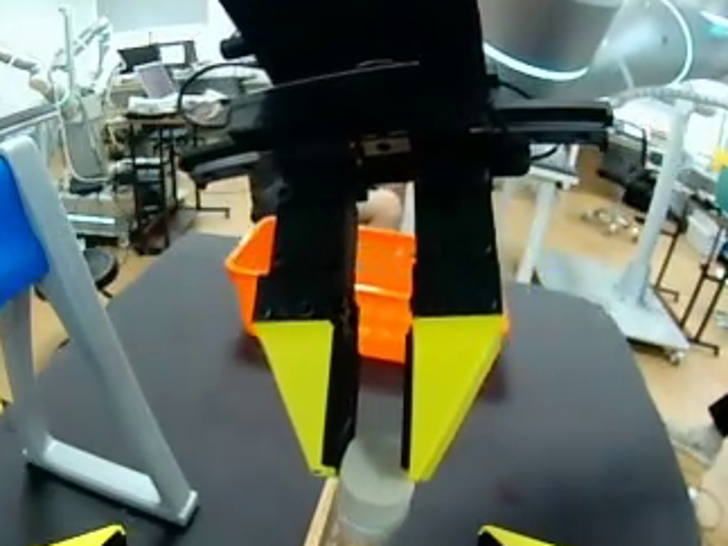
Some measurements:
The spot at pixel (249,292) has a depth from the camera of 48 centimetres.
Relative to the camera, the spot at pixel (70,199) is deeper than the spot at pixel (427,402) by 216 centimetres.
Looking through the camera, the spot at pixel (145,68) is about 218 centimetres away.
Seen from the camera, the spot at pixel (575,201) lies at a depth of 426 centimetres.
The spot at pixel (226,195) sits 330 centimetres from the camera.
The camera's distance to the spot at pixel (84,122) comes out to 232 centimetres.
